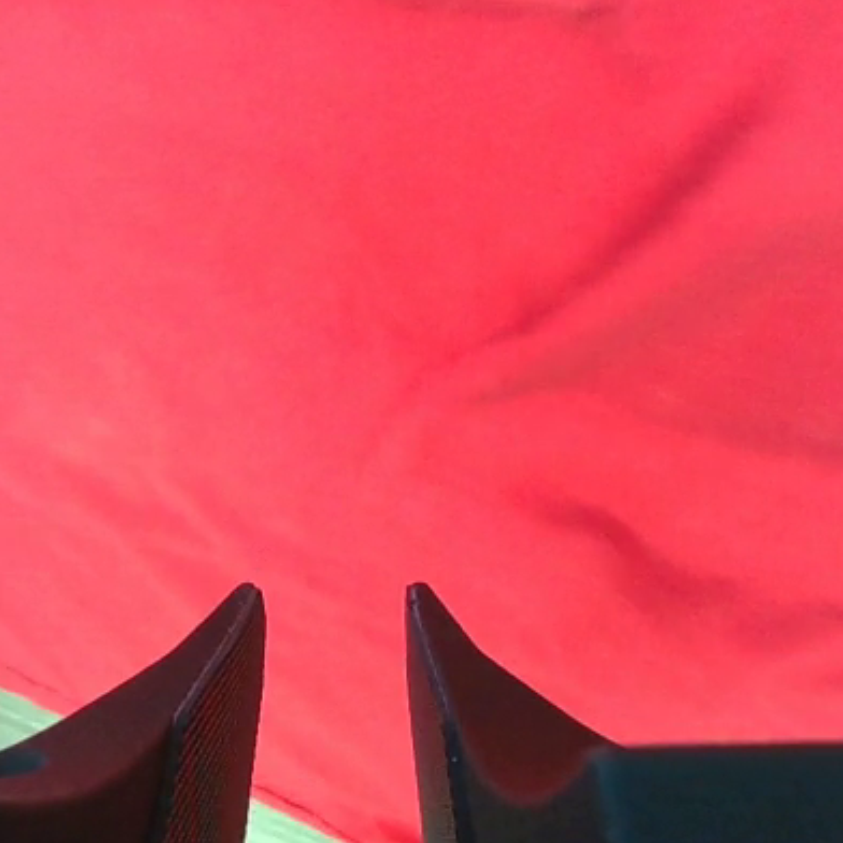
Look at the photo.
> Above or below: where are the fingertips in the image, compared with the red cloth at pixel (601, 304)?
In the image, the fingertips are below the red cloth at pixel (601, 304).
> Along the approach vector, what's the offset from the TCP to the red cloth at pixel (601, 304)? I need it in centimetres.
I'd say 5 cm.
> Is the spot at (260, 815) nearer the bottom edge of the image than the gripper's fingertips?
Yes.
